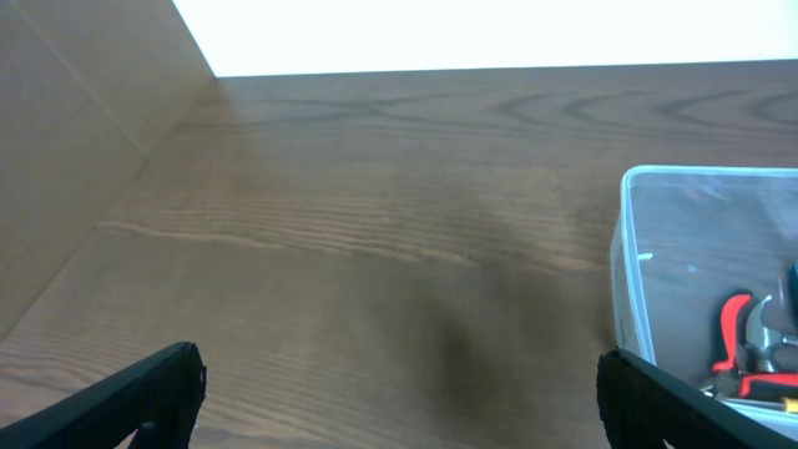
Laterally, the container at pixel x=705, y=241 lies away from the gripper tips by 0.287 m to the right.
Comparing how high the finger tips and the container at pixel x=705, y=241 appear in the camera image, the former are lower.
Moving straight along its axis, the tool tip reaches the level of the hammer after 0.167 m.
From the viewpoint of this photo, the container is 0.380 m away.
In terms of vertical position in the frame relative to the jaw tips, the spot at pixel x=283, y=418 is further down.
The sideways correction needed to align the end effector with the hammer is 0.276 m to the right.
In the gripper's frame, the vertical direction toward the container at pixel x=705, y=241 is down.
